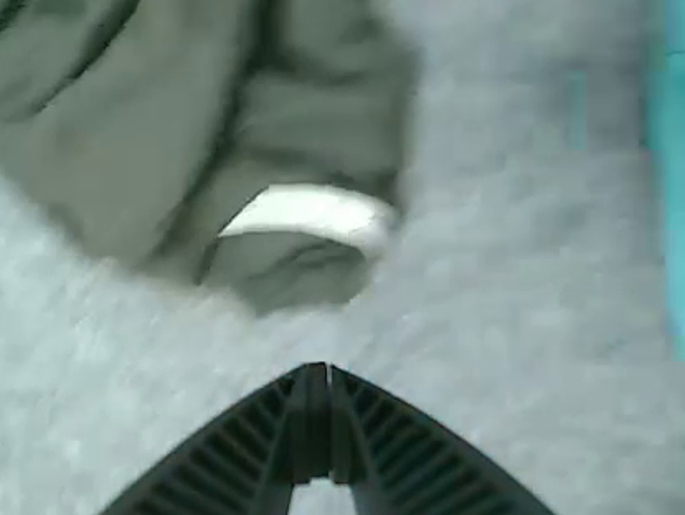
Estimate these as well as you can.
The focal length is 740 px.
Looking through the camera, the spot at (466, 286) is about 0.232 m away.
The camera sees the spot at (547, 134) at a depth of 0.221 m.
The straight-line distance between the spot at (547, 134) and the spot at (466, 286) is 0.052 m.
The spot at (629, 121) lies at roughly 0.217 m from the camera.
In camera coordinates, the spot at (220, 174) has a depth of 0.220 m.
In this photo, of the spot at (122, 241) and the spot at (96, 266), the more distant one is the spot at (96, 266).
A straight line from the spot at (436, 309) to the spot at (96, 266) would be 0.114 m long.
